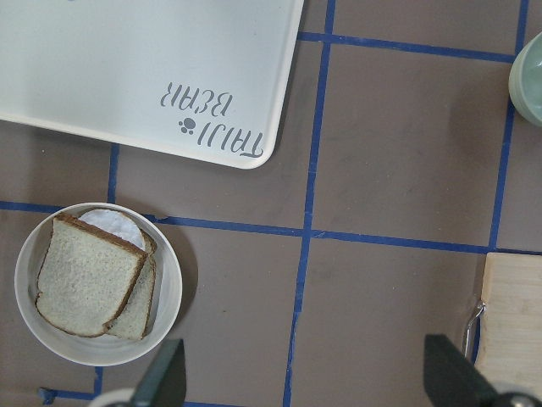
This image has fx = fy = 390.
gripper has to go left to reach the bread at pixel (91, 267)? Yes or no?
yes
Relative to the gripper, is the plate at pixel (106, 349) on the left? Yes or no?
yes
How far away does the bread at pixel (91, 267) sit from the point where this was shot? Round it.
Approximately 0.45 meters.
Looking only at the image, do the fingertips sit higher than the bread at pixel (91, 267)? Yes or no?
No.
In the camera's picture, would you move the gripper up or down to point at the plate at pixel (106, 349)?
It has to go down to point at the plate at pixel (106, 349).
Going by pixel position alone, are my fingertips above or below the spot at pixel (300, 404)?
In the picture, the fingertips are above the spot at pixel (300, 404).
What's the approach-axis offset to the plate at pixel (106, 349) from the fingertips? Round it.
0.32 meters forward.
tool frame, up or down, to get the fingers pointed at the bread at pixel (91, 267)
In gripper coordinates, pointing straight at the bread at pixel (91, 267) requires the gripper to move down.
